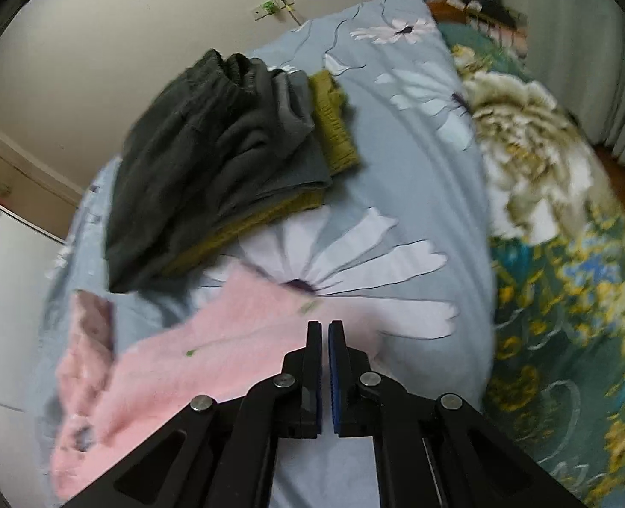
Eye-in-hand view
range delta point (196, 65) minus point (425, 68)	-2.2 inches
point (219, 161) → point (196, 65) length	4.6 inches
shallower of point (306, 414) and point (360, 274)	Point (306, 414)
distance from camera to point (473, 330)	5.8 inches
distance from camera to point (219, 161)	7.6 inches
